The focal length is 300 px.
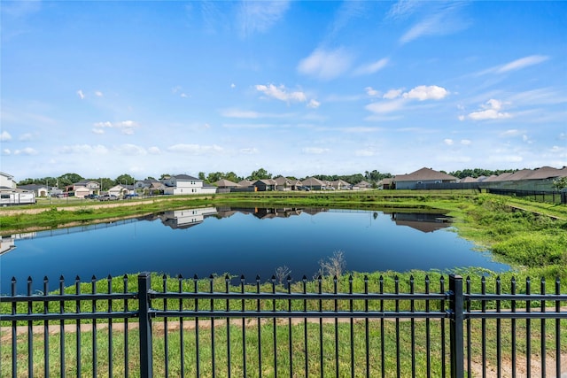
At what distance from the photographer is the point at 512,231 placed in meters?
17.6

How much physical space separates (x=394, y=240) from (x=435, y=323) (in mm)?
14441

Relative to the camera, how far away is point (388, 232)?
2266 cm

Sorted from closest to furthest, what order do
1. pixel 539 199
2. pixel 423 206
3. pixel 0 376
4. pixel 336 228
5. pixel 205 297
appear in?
pixel 205 297
pixel 0 376
pixel 336 228
pixel 539 199
pixel 423 206

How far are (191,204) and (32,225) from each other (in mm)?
23158

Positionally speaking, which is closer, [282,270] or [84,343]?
[84,343]

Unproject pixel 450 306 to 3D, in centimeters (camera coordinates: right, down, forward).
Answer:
(160, 113, 290)

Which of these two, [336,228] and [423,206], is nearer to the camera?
[336,228]

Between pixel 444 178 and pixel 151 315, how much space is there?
72.5m

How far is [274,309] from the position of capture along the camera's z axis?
3.01 m

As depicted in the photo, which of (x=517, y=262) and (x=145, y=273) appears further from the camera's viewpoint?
(x=517, y=262)

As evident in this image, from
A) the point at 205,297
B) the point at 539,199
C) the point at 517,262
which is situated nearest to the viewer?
the point at 205,297

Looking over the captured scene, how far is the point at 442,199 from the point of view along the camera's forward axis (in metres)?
44.4

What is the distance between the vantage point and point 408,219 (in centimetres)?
2989

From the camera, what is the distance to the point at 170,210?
4297 cm

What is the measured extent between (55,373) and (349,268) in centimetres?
1092

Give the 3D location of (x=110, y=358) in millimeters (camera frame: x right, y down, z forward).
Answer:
(-1715, 1685, 3000)

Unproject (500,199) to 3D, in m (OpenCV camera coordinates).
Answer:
(23.38, 1.14, 32.56)

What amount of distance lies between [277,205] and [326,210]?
965 centimetres

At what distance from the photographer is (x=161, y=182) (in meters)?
79.7

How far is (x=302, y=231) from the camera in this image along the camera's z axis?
78.2 feet

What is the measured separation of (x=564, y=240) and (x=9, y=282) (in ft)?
73.6

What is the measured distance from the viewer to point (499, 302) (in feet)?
9.87
